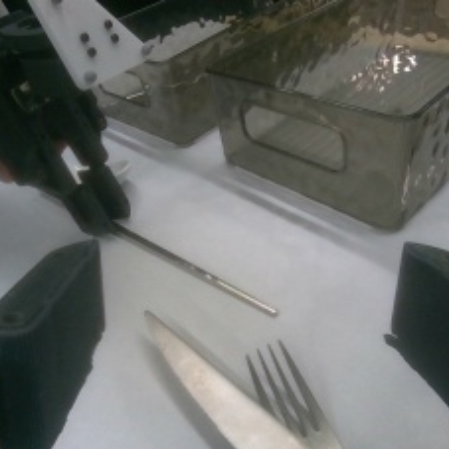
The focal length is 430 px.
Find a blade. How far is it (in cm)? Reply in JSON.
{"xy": [266, 444], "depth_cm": 16.9}
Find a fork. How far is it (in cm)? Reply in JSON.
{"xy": [301, 414], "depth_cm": 18.6}
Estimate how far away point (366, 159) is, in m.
0.232
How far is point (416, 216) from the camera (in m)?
0.262
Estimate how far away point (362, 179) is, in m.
0.243
